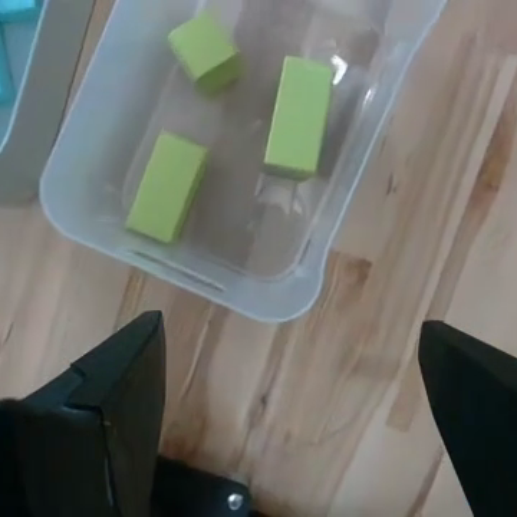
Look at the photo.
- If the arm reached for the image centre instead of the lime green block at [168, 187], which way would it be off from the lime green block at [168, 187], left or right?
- right
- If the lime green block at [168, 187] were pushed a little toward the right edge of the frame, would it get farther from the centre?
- no
